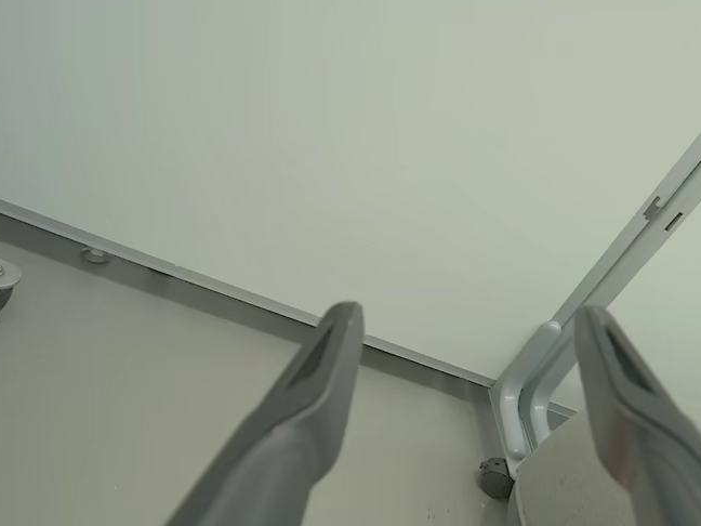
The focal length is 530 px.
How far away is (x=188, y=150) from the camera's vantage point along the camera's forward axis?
720 millimetres

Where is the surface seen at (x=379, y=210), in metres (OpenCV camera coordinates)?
(0.042, -0.074, 0.754)

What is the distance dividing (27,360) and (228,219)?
28.8 centimetres

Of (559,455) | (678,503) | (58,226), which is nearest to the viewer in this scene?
(678,503)

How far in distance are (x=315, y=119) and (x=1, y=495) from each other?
518mm

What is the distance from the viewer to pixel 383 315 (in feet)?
2.776

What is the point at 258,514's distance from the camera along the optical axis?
6.7 cm

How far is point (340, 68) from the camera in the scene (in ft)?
2.166

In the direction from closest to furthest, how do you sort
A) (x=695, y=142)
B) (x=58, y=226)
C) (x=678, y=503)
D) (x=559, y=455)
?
(x=678, y=503) < (x=559, y=455) < (x=695, y=142) < (x=58, y=226)

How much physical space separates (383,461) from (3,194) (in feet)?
2.010

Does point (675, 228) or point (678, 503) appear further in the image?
point (675, 228)

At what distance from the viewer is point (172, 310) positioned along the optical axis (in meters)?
0.851

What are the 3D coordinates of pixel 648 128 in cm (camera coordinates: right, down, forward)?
(40.5, -18.8, 67.6)

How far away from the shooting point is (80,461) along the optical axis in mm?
614

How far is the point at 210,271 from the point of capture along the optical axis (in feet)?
2.661

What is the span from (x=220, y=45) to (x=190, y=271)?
31.4 cm

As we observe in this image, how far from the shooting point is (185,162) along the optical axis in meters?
0.728

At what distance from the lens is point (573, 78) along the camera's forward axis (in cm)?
64.9

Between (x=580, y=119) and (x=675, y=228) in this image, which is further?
(x=675, y=228)

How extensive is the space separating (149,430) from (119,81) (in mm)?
410

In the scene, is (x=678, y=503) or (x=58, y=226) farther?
(x=58, y=226)

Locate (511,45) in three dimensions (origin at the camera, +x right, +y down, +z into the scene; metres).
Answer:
(0.195, -0.265, 0.636)

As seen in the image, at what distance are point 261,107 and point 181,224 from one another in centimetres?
20.1
